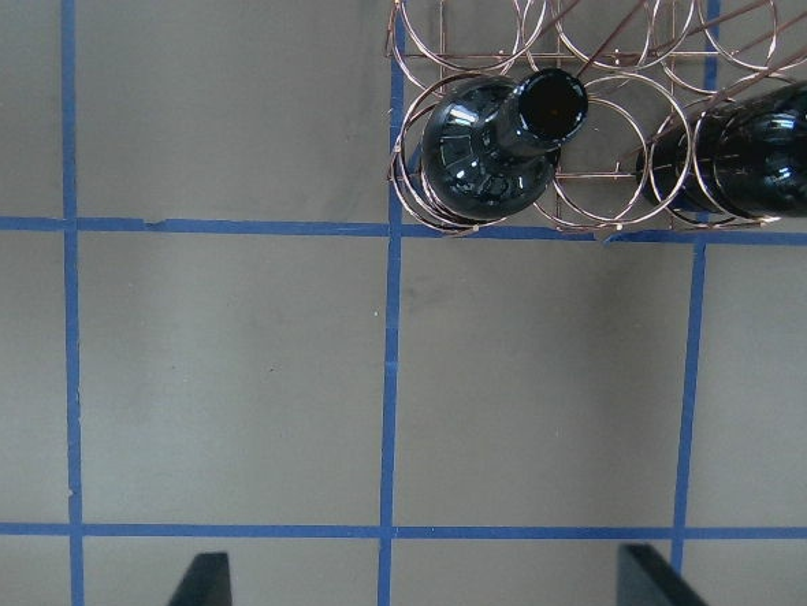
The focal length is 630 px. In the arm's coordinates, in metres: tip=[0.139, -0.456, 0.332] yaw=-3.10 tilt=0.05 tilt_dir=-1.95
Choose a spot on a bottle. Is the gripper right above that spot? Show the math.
Bottle: pixel (750, 147)
Where the gripper would land: (380, 384)
Error right in the image: about 0.197 m
Error up in the image: about 0.144 m
Image right, in the arm's axes = (cos(yaw), sin(yaw)) = (cos(-3.10), sin(-3.10)) = (-0.999, -0.042)
Image up, in the arm's axes = (-sin(yaw), cos(yaw)) = (0.042, -0.999)
Move = error right * image right + error up * image up = 0.197 * (-0.999, -0.042) + 0.144 * (0.042, -0.999) = (-0.191, -0.152) m
New position = tip + move = (0.139, -0.456) + (-0.191, -0.152) = (-0.052, -0.608) m
Length of the move = sqrt((-0.191)^2 + (-0.152)^2) = 0.244 m
Lined up (within 0.02 m)? 0.244 >= 0.02, so no
